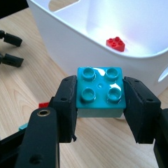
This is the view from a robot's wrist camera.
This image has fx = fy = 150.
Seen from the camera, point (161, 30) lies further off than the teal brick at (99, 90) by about 172 mm.
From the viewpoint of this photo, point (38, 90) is 307 mm away.
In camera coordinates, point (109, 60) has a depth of 148 mm.
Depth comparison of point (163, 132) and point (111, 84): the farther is point (111, 84).
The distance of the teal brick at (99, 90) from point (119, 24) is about 295 mm.
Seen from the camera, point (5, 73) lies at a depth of 346 mm.
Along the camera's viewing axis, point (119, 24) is 353 mm out.
